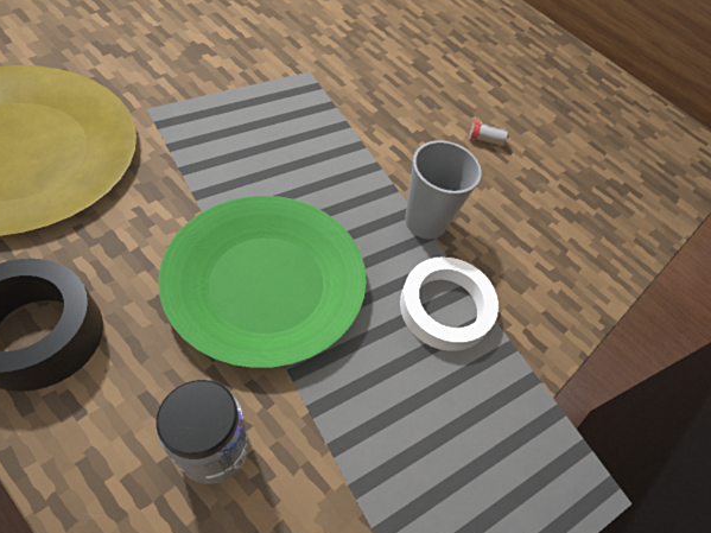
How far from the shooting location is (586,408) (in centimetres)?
148.1

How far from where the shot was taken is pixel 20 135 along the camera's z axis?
62.8cm

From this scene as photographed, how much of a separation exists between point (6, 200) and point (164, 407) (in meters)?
0.36

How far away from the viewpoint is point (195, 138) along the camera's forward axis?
666 mm

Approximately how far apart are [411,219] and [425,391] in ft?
0.69

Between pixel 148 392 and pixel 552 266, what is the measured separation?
485mm

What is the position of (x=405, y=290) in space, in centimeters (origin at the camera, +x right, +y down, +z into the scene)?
(5.6, 2.7, 55.0)

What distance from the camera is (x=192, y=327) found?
0.50 m

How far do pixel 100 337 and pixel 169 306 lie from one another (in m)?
0.07

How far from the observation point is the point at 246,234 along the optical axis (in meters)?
0.59

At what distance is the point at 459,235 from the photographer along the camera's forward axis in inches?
24.95

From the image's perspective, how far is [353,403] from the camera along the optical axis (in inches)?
19.62

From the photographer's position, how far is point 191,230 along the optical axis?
1.844ft

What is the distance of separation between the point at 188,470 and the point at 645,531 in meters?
0.61

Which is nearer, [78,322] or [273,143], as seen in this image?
[78,322]

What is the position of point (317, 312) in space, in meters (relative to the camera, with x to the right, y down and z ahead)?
(-0.040, 0.051, 0.543)

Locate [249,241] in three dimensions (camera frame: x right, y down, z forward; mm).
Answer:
(-120, -28, 584)

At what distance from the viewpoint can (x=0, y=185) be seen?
586 millimetres

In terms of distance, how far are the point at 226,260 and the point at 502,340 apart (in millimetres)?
324
